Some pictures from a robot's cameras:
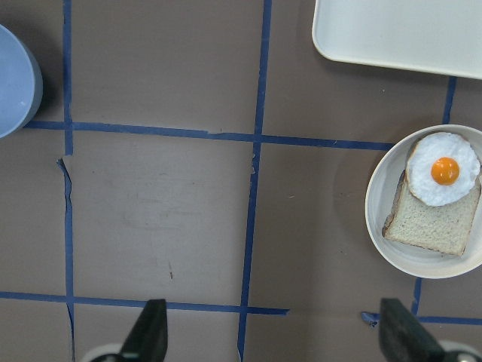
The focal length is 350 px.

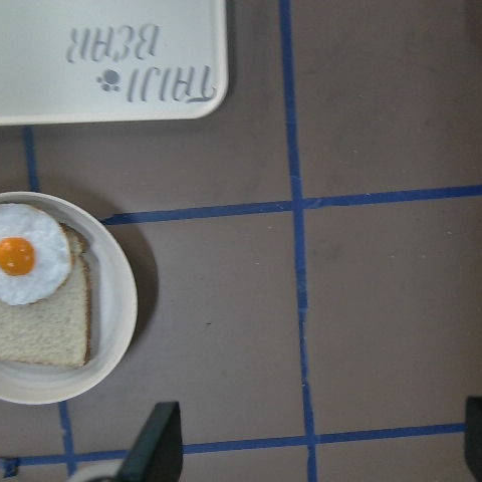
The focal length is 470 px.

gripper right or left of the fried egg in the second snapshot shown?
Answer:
Right.
